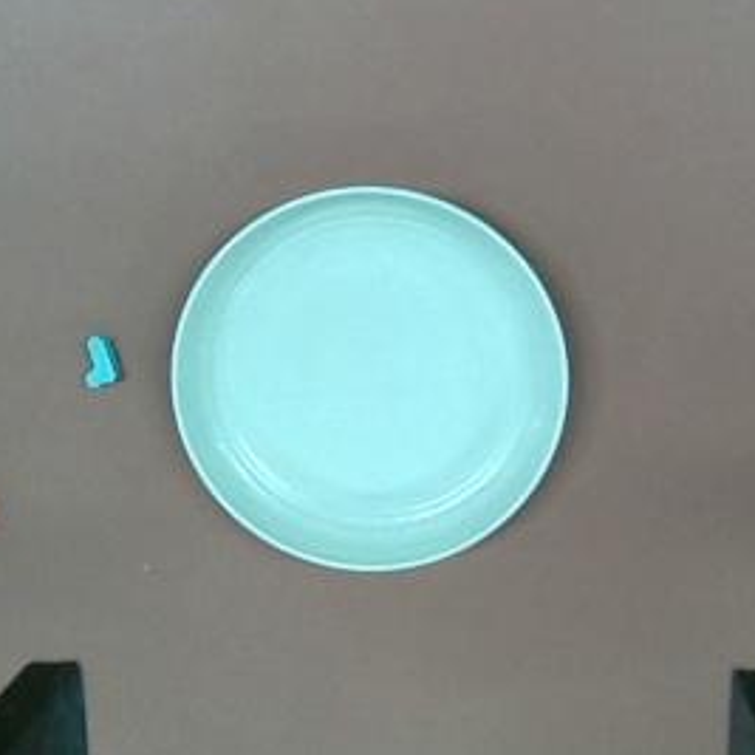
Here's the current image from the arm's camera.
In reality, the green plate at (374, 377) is 0.200m wide.
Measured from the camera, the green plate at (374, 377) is 0.570m away.
